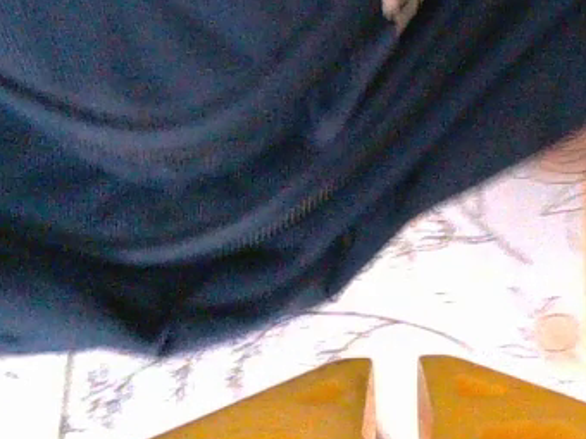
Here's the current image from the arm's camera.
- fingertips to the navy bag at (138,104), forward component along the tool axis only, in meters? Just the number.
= 0.055
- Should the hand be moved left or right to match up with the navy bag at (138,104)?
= left
